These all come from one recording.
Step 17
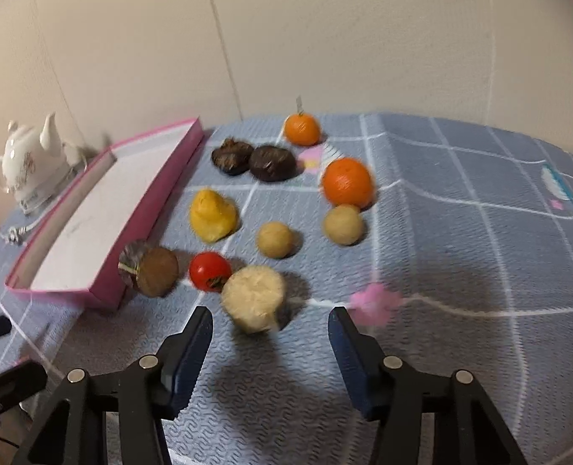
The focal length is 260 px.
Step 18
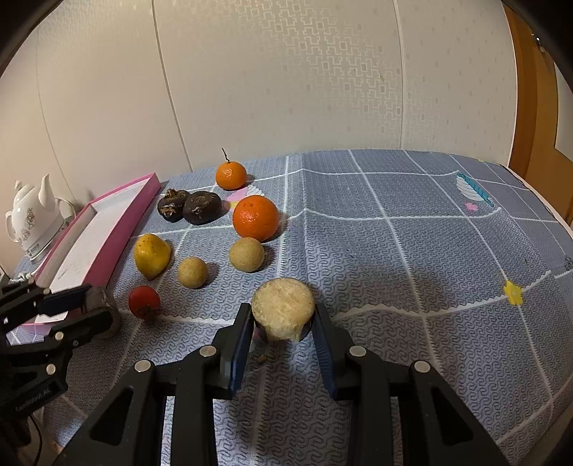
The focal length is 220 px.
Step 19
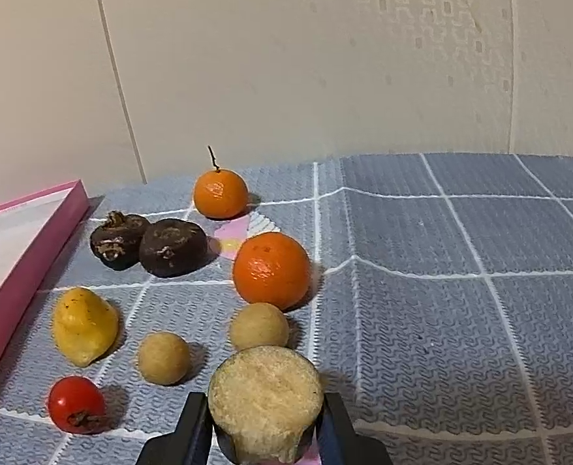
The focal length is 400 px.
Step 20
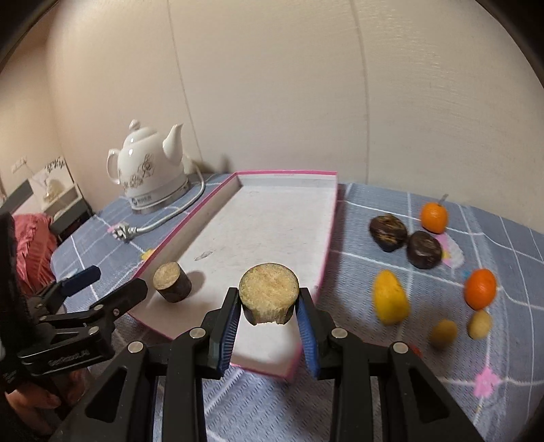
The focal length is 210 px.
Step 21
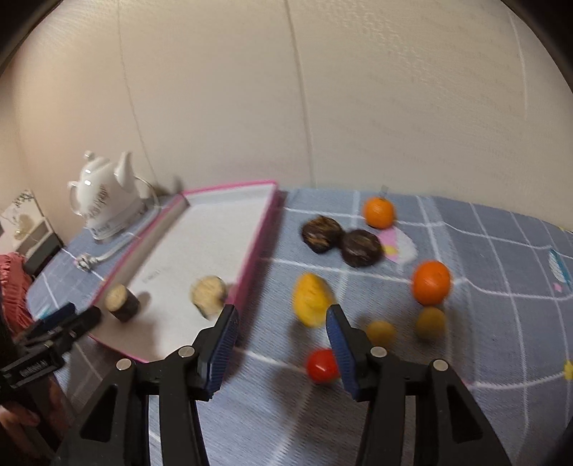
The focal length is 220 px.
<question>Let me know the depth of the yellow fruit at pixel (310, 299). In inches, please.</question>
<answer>approx. 6.4 in</answer>
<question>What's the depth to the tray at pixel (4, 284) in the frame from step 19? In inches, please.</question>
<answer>approx. 8.2 in</answer>
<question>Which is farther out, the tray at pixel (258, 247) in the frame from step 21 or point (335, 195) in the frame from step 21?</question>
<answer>point (335, 195) in the frame from step 21</answer>
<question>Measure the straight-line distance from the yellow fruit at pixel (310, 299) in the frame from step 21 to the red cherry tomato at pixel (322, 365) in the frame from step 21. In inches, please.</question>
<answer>approx. 2.1 in</answer>
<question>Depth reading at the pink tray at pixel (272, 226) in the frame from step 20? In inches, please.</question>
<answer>approx. 10.6 in</answer>
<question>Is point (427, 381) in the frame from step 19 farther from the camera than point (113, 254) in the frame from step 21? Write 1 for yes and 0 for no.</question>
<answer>0</answer>
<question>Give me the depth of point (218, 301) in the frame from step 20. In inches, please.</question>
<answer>approx. 7.5 in</answer>
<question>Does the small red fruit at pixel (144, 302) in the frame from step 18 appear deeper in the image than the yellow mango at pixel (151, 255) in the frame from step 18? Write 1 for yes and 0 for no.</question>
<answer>0</answer>
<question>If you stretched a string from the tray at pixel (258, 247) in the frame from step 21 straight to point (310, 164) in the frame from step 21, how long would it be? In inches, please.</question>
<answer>approx. 7.5 in</answer>
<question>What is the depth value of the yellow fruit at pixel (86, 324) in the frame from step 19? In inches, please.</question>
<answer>approx. 7.1 in</answer>
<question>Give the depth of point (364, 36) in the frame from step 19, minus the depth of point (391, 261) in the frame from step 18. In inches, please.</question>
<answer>7.1 in</answer>
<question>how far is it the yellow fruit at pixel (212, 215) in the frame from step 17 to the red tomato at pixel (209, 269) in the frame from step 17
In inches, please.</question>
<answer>approx. 2.0 in</answer>
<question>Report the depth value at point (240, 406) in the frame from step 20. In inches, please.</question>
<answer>approx. 4.4 in</answer>
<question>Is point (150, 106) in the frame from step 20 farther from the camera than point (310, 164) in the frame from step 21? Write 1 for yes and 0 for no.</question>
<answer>1</answer>
